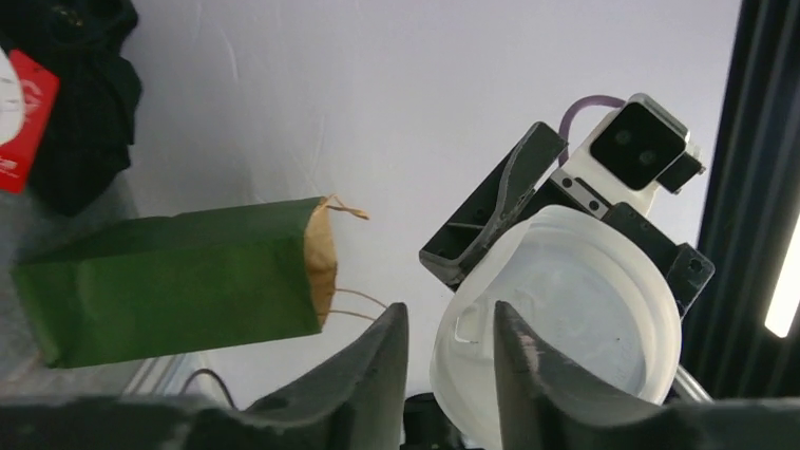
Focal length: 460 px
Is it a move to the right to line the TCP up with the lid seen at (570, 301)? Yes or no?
Yes

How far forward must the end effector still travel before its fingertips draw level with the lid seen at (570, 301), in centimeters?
Approximately 1.4 centimeters

